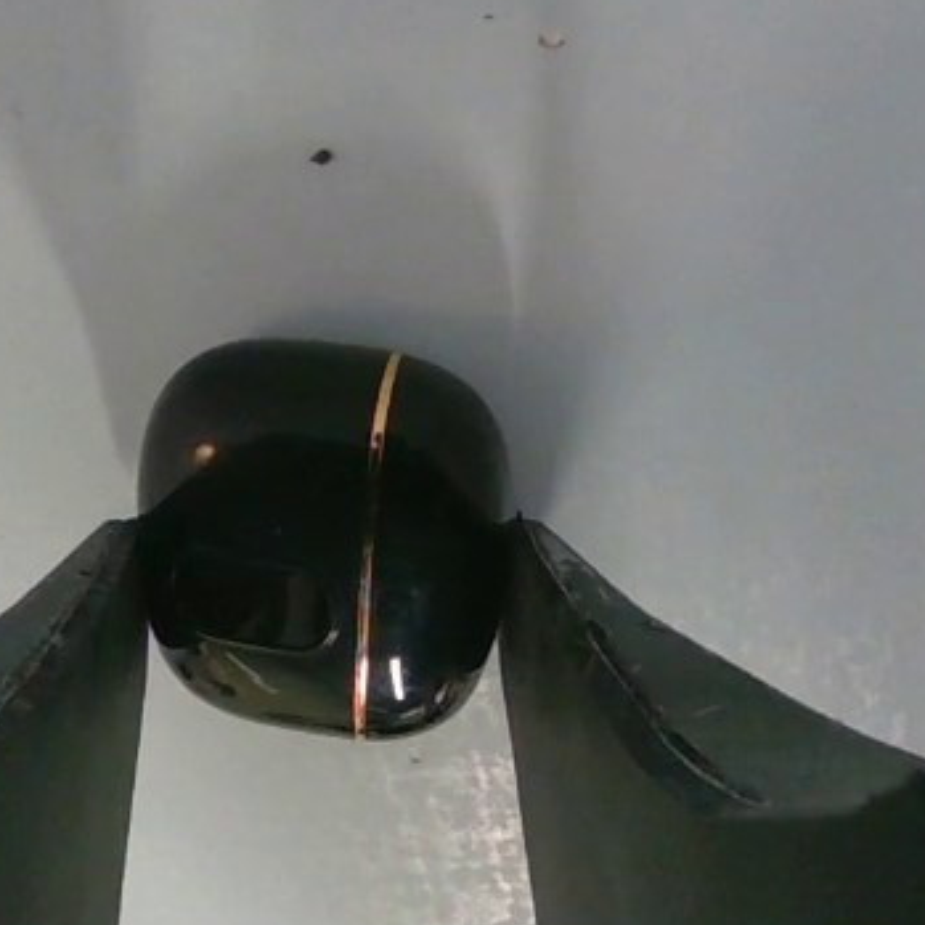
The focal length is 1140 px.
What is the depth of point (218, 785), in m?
0.186
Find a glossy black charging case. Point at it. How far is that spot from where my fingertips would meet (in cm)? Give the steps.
Where the fingertips would meet: pixel (329, 545), depth ≈ 14.9 cm
Glossy black charging case: pixel (324, 542), depth ≈ 13.0 cm
Forward = object depth - fingertip depth = 13.0 - 14.9 = -1.9 cm
Right of the fingertips ≈ 0.0 cm
Down from the fingertips ≈ -0.2 cm
Distance = √(forward² + right² + down²) = √((-1.9)² + 0.0² + (-0.2)²) = 1.9 cm
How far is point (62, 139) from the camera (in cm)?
13.4
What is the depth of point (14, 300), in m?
0.145
